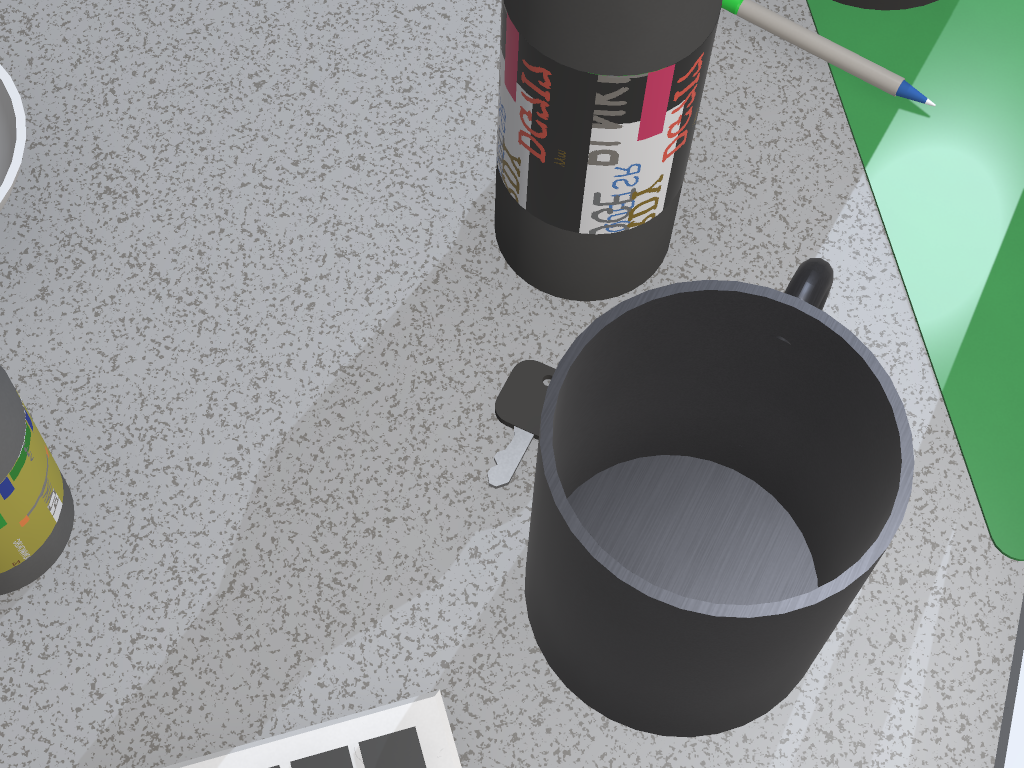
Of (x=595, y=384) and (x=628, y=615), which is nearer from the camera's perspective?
(x=628, y=615)

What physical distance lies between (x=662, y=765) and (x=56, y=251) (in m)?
0.257

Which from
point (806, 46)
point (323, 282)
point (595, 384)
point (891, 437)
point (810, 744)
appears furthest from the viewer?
point (806, 46)

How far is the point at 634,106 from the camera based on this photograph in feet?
1.373

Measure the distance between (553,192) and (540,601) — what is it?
122 millimetres

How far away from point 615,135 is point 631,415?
8.1 cm

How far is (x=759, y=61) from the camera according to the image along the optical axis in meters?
0.558

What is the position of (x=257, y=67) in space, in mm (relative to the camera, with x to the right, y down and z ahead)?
(-91, -113, 550)

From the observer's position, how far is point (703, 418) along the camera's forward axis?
1.491 feet

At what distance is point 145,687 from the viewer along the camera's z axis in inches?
17.43

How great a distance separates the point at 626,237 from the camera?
0.478 m

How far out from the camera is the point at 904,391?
49.5 cm

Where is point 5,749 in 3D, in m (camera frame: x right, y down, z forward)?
(-0.142, 0.103, 0.433)

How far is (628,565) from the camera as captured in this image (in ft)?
1.510

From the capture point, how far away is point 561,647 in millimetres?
426

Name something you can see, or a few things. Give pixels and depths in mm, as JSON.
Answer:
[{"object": "mug", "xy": [709, 499], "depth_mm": 471}, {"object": "key", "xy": [519, 416], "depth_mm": 484}]

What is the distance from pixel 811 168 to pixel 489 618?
0.652 feet

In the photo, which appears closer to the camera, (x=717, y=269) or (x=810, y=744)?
(x=810, y=744)
